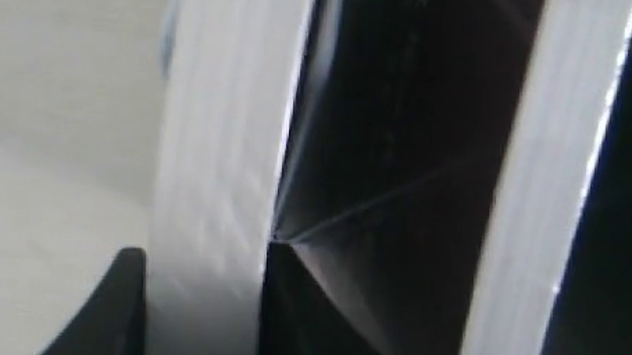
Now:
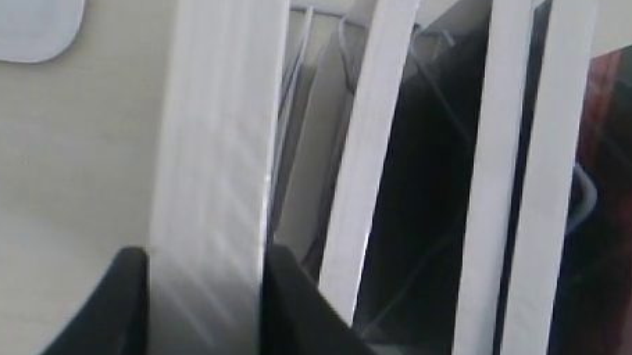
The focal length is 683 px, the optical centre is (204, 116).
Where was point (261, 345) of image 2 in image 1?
on the gripper
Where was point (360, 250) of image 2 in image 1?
[536, 339]
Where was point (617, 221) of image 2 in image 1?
out of view
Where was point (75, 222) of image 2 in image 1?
[36, 134]
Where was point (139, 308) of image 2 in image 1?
on the gripper
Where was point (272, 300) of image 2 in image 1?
on the gripper
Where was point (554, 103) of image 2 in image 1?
out of view
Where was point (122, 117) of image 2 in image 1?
out of view
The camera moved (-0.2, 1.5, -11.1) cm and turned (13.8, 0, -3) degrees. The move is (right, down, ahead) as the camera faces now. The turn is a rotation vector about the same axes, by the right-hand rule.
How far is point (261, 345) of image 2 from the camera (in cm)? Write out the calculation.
Match in image 1: it moves with the camera, so can't triangulate
Depth by eye: about 9.1 cm
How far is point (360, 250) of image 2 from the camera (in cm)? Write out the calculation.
Match in image 1: (536, 339)
Lens distortion: small
Corrected for the turn = (536, 339) rotated by (-13.8, 0, 3) degrees = (559, 561)
Parallax in y = 561 - 250 = 311 px
Pixels from centre = 561 - 116 = 445 px
Depth = (focal length * move down - pixels from centre * move ahead) / parallax = (683 * 1.5 - 445 * (-11.1)) / 311 = (1024.5 - (-4939.5)) / 311 = 5964 / 311 = 19.2 cm
